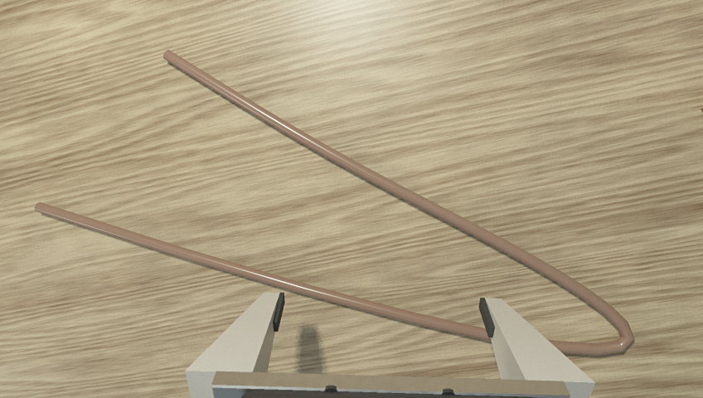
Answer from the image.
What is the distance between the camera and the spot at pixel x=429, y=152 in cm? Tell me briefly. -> The estimated depth of the spot at pixel x=429, y=152 from the camera is 20.7 centimeters.
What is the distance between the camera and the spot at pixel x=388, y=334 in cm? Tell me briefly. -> The estimated depth of the spot at pixel x=388, y=334 from the camera is 21.6 centimeters.
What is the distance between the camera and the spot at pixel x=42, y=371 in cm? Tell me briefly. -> The estimated depth of the spot at pixel x=42, y=371 from the camera is 24.6 centimeters.
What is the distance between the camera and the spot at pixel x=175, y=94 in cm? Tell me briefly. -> The estimated depth of the spot at pixel x=175, y=94 from the camera is 22.4 centimeters.
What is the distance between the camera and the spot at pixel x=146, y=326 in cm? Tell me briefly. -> The estimated depth of the spot at pixel x=146, y=326 from the camera is 23.5 centimeters.
